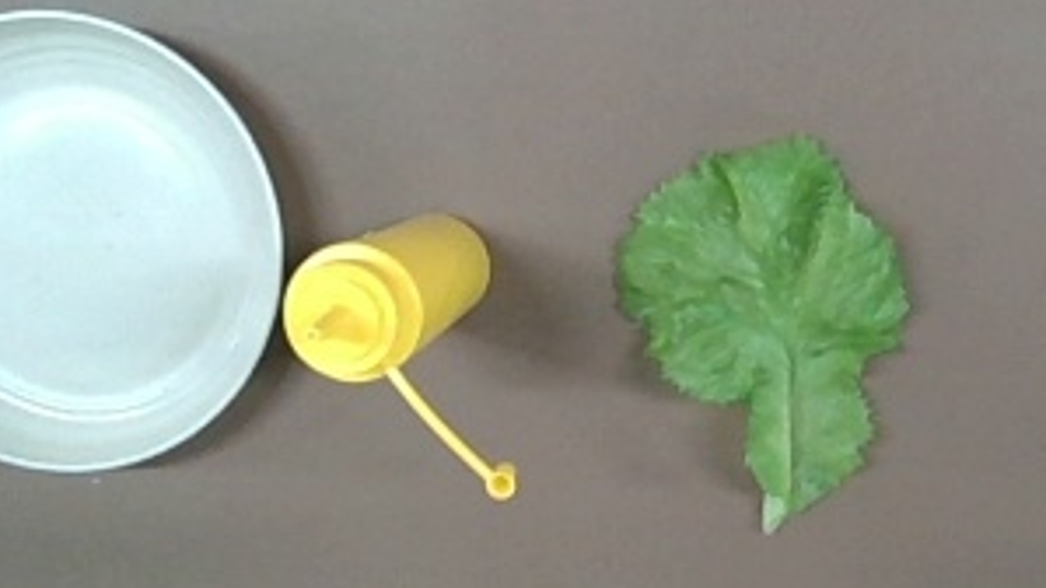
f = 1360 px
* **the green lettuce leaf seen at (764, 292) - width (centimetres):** 11.0
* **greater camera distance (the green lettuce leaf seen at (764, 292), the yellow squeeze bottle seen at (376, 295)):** green lettuce leaf
